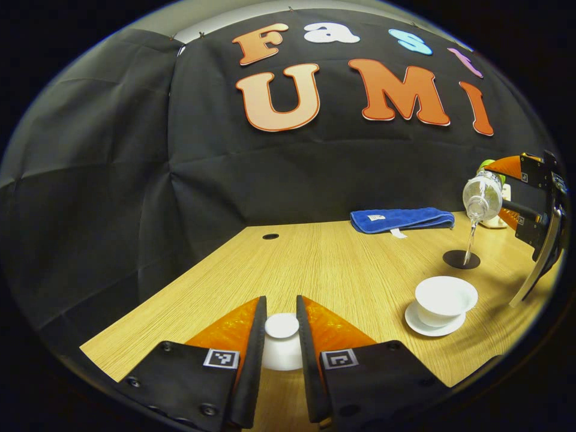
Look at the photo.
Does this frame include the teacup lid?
Yes

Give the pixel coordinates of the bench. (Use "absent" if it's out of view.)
(327,263)

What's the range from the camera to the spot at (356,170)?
Approximately 24.4 inches.

